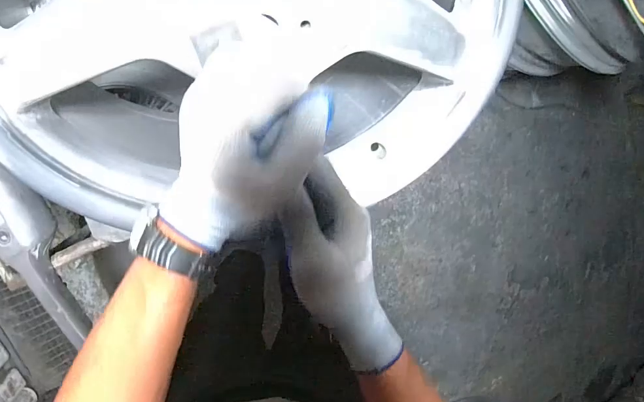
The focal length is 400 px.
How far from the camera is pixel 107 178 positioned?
326mm

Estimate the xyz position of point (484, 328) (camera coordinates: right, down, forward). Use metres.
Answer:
(0.663, 0.451, 1.428)

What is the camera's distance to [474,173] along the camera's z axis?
4.262 feet

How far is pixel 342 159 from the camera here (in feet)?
1.450

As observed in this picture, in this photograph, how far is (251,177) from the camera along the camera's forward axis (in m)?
0.234

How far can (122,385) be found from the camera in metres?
0.246

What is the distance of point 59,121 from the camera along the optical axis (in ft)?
0.953

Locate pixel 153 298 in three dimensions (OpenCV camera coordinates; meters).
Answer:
(-0.119, 0.069, 0.261)

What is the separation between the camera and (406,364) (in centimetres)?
31.8

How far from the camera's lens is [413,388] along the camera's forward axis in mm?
314

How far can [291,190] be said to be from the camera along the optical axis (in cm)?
24.5
